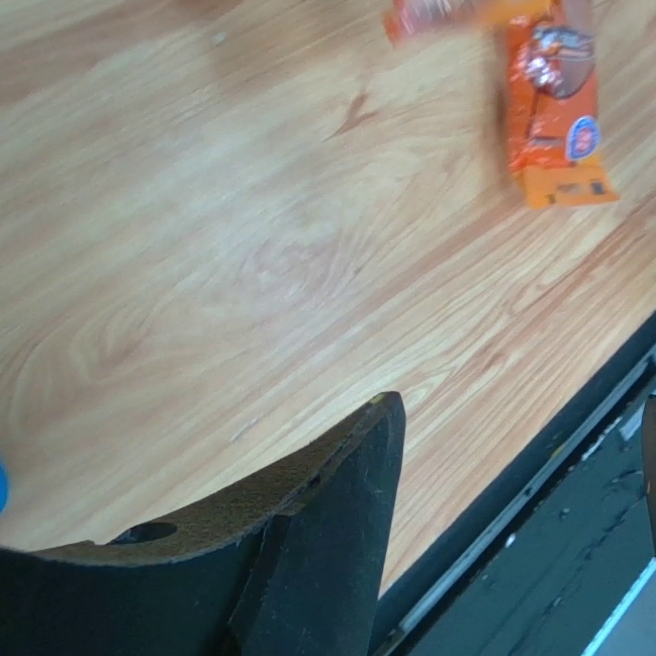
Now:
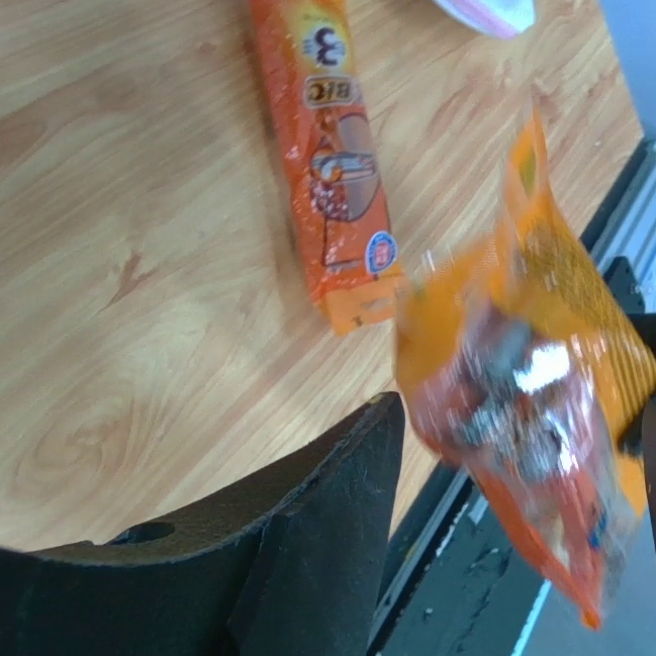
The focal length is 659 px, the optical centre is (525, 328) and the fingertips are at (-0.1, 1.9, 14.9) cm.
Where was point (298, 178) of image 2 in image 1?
[517, 47]
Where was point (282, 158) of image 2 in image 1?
[506, 24]
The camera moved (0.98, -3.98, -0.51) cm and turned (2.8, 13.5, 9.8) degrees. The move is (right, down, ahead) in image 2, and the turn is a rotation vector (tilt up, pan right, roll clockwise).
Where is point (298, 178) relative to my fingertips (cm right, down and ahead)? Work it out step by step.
Same point in image 1: (517, 47)
Lens distortion: small
Corrected for the turn = (517, 47) rotated by (-2.8, -13.5, -9.8) degrees = (314, 93)
Disparity in y = 93 − 178 = -85 px
Pixels from centre = 93 − 328 = -235 px
Depth = (focal length × move down − pixels from centre × move ahead) / disparity = (659 × (-3.98) − (-235) × (-0.51)) / (-85) = (-2622.82 − 119.85) / (-85) = -2742.67 / (-85) = 32.3 cm
Right of the camera = (x − centre x) × depth / focal length = (298 − 525) × 32.3 / 659 = -11.1 cm
Down from the camera = (y − centre y) × depth / focal length = (178 − 328) × 32.3 / 659 = -7.4 cm
From the fingertips = (right, down, depth) − fingertips = (-11.1, -7.4, 32.3) − (-0.1, 1.9, 14.9) = (-11.0, -9.3, 17.4) cm
If I closed now, would that point be between the fingertips? no
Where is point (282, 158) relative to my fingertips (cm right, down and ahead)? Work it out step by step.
Same point in image 1: (506, 24)
Lens distortion: small
Corrected for the turn = (506, 24) rotated by (-2.8, -13.5, -9.8) degrees = (298, 71)
Disparity in y = 71 − 158 = -87 px
Pixels from centre = 71 − 328 = -257 px
Depth = (focal length × move down − pixels from centre × move ahead) / disparity = (659 × (-3.98) − (-257) × (-0.51)) / (-87) = (-2622.82 − 131.07) / (-87) = -2753.89 / (-87) = 31.7 cm
Right of the camera = (x − centre x) × depth / focal length = (282 − 525) × 31.7 / 659 = -11.7 cm
Down from the camera = (y − centre y) × depth / focal length = (158 − 328) × 31.7 / 659 = -8.2 cm
From the fingertips = (right, down, depth) − fingertips = (-11.7, -8.2, 31.7) − (-0.1, 1.9, 14.9) = (-11.6, -10.1, 16.8) cm
If I closed now, would that point be between the fingertips? no
